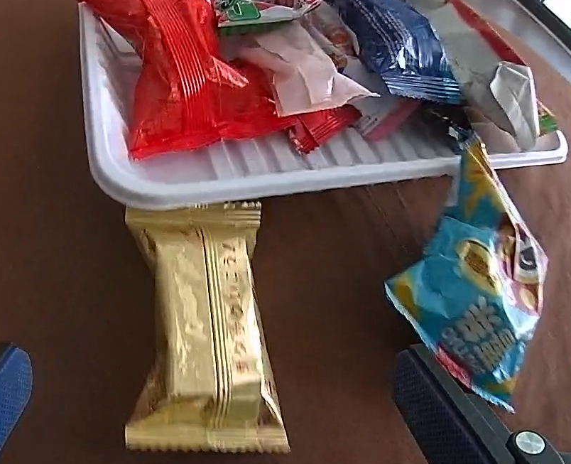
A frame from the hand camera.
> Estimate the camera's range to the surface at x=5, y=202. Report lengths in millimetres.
~148 millimetres
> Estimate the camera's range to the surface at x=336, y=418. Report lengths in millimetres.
~135 millimetres
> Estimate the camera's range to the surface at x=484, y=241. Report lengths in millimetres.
~145 millimetres
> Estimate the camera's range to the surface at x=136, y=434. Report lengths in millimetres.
~104 millimetres
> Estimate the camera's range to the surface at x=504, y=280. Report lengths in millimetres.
~138 millimetres
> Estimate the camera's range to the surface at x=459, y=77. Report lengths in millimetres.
~221 millimetres
